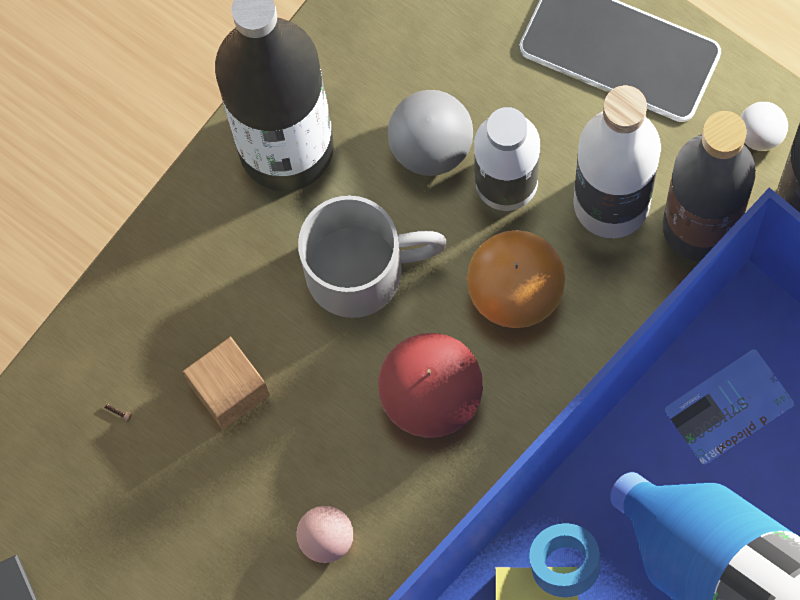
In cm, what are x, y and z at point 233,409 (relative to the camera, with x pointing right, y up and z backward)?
(-12.6, -8.3, -207.1)

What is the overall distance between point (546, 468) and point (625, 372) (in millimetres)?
95

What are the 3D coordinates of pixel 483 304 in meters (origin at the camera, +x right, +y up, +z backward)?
(0.063, -0.003, -2.070)

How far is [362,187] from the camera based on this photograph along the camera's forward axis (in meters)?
2.149

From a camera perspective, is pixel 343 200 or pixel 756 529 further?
pixel 343 200

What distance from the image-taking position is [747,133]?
6.950ft

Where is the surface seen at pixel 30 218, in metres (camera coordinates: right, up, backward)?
(-0.397, 0.088, -2.934)

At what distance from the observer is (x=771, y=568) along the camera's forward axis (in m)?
1.856

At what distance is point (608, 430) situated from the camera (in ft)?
6.854

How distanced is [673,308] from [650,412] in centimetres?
14.8

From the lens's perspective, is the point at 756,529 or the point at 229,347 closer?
the point at 756,529

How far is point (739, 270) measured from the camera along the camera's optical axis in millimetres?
2118

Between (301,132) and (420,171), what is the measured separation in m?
0.125

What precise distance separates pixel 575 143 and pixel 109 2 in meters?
0.980

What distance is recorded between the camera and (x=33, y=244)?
2.926m

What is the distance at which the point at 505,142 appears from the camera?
2.013 meters

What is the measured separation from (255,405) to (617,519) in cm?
29.1

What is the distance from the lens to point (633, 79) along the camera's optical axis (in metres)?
2.156

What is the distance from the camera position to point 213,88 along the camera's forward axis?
296.5 cm

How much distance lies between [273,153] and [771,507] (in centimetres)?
46.3
